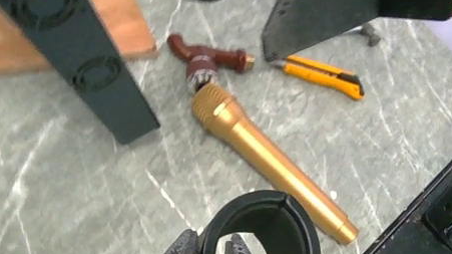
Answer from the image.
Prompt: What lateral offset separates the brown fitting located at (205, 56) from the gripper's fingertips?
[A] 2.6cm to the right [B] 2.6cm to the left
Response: [B] 2.6cm to the left

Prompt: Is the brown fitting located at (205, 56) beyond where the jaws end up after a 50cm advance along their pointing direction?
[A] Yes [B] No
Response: [B] No

